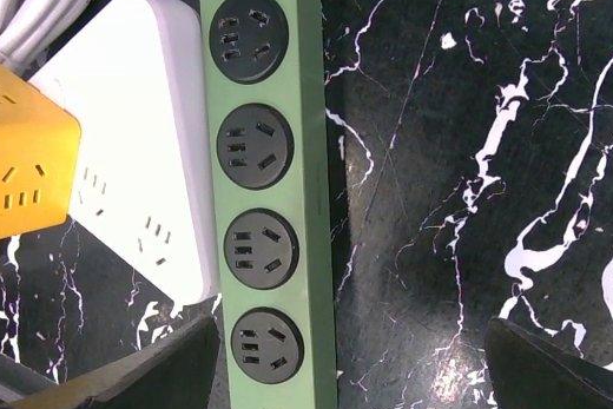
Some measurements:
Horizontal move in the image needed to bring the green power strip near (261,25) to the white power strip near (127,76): left.
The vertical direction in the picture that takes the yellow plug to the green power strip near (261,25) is up.
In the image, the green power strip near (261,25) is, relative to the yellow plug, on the right.
